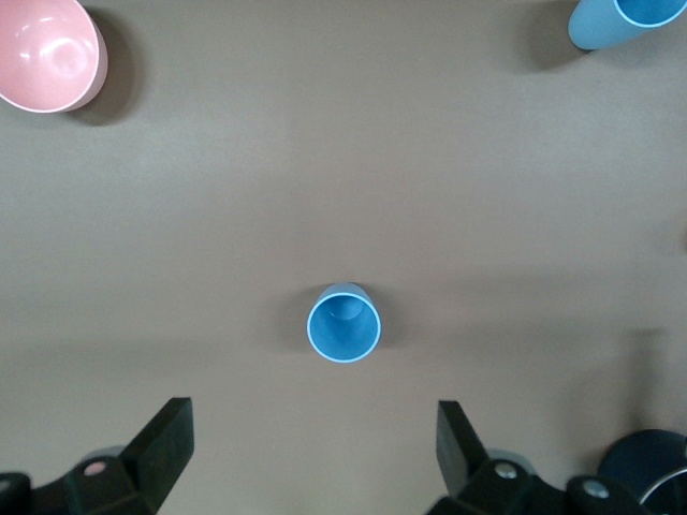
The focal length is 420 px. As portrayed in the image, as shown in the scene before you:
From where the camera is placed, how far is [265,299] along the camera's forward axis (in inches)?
21.47

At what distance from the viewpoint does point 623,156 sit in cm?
51.2

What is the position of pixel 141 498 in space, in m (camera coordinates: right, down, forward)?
(-0.045, 0.053, 0.090)

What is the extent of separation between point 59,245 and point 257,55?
352 mm

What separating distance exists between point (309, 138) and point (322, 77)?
0.07 meters

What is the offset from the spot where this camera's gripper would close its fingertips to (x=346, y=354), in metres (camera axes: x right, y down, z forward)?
(0.011, 0.045, 0.295)

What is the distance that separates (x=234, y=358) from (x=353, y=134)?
1.092 feet

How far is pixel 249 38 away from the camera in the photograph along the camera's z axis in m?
0.49

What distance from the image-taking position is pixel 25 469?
0.59 metres

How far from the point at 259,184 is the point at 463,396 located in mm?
392

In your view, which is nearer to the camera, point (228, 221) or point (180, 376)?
point (228, 221)

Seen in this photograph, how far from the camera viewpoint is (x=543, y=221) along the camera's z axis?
0.53m

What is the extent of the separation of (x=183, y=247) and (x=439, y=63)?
39.2cm

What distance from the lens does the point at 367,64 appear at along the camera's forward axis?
0.50 meters

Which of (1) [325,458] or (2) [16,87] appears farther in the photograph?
(1) [325,458]

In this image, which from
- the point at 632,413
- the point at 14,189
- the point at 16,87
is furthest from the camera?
the point at 632,413

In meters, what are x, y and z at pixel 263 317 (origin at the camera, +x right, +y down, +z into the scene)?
(-0.109, 0.077, 0.549)

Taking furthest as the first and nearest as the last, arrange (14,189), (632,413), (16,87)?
(632,413)
(14,189)
(16,87)

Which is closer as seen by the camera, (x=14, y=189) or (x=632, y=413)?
(x=14, y=189)

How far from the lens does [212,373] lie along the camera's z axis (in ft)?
1.85

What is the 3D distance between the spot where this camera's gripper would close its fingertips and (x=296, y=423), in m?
0.45

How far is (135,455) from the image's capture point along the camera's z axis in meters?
0.11

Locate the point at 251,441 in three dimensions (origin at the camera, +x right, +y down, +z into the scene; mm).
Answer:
(-133, 256, 580)

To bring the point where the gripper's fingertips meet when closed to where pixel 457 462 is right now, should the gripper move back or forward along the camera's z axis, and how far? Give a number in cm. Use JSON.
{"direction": "back", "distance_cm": 4.5}

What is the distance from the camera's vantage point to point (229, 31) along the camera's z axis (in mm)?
492

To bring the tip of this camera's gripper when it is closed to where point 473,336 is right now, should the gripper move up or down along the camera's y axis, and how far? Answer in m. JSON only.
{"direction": "down", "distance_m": 0.043}

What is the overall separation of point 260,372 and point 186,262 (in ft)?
0.58
